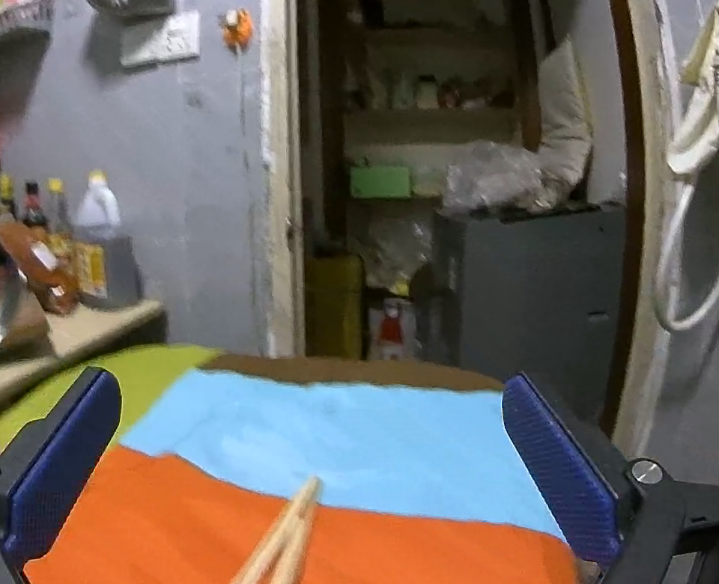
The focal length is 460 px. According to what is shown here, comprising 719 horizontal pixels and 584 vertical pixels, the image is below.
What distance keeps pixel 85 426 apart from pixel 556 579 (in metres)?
0.275

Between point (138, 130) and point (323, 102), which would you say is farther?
point (323, 102)

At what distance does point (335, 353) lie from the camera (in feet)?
6.145

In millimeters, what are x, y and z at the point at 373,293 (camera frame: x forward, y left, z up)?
(2026, -61, -9)

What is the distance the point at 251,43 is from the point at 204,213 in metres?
0.322

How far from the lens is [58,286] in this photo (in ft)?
2.294

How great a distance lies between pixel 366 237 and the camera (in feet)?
6.729

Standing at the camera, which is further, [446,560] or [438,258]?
[438,258]

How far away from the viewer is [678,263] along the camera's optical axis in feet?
2.319

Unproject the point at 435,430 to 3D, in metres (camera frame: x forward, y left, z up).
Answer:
(0.394, -0.069, -0.123)

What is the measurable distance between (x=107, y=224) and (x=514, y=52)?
180.6 cm

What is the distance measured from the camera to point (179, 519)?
0.275 meters

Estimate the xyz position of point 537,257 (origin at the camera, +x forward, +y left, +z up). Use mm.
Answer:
(1107, -452, 78)

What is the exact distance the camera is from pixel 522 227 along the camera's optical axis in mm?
1093

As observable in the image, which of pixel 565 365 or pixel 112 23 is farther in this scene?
pixel 565 365

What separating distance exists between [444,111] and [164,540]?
1989 mm

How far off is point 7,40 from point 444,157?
5.745 ft

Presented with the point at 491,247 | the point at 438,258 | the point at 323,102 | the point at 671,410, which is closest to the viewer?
the point at 671,410

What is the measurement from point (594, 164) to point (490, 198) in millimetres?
474

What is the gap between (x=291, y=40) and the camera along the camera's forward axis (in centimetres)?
73.6

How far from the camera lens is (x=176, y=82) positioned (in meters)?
0.733

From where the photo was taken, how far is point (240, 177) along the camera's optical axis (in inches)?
30.29

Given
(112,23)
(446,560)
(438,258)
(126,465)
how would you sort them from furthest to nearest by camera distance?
(438,258), (112,23), (126,465), (446,560)
